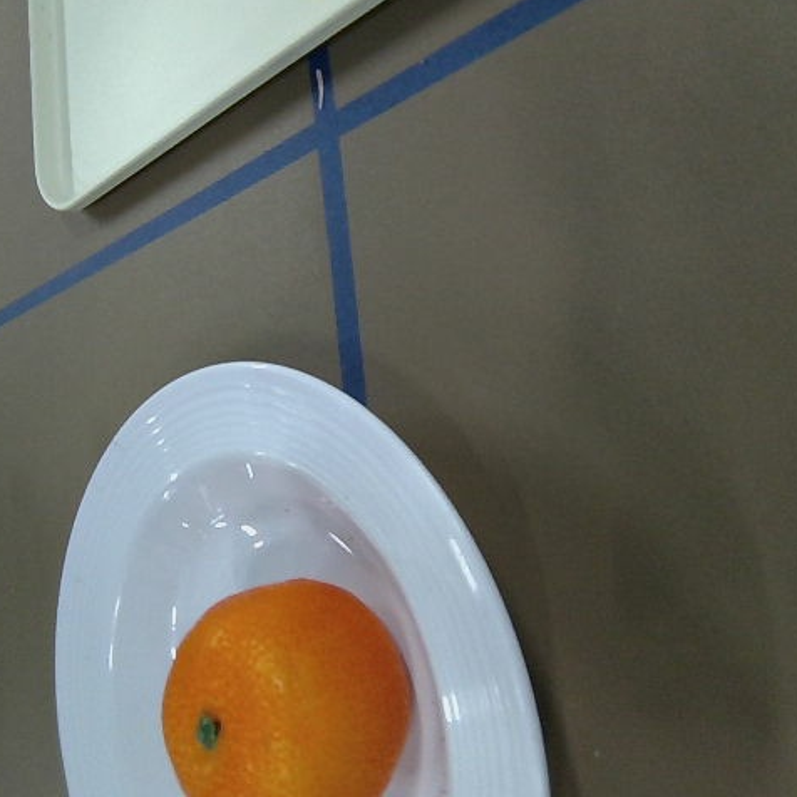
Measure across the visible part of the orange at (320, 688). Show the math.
Actual size ≈ 7.1 cm
Edge pixels: (166, 688), (409, 688)
Apparent size = 409 - 166 = 243 px
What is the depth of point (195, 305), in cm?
32.8
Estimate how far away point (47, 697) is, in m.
0.404
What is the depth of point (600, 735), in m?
0.199
